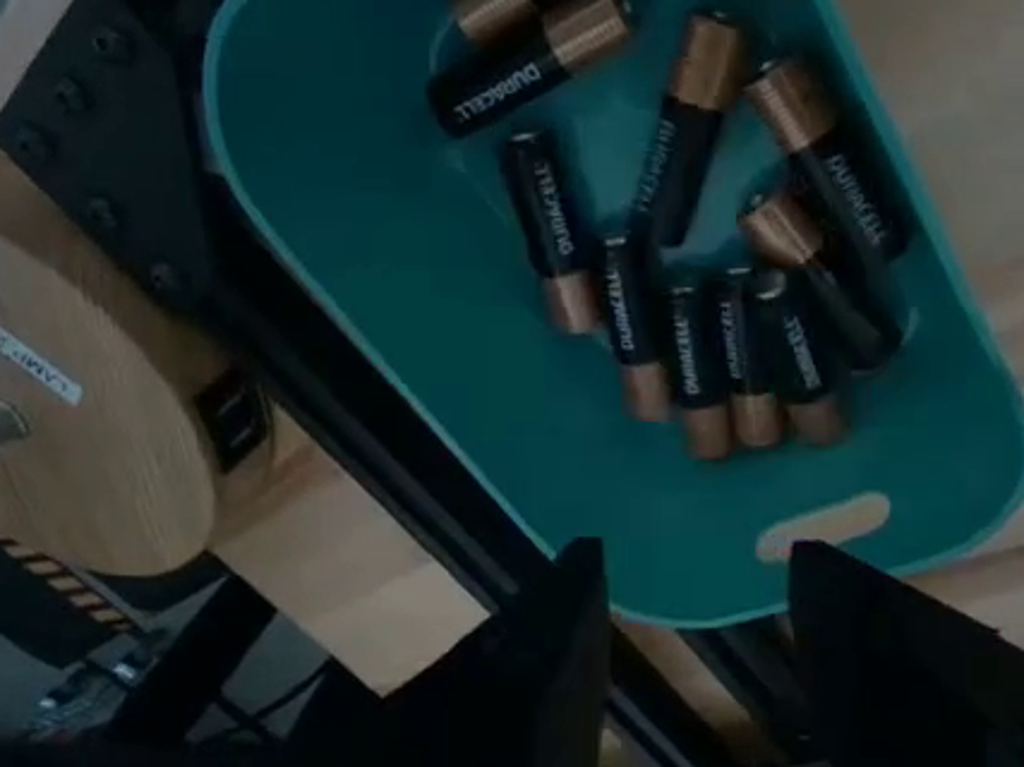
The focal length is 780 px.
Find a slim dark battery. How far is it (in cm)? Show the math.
Pixel: (559, 243)
Opposite edges: (518, 136), (590, 329)
Size in pixels = √((590 - 518)² + (329 - 136)²) = 206 px
Actual size ≈ 4.8 cm
Depth = focal length · actual size / size in pixels = 780 · 4.8 / 206 = 18.2 cm
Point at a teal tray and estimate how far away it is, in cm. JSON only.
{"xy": [372, 195], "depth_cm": 16.1}
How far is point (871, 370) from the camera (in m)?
0.190
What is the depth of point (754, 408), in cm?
19.6
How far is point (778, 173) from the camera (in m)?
0.172
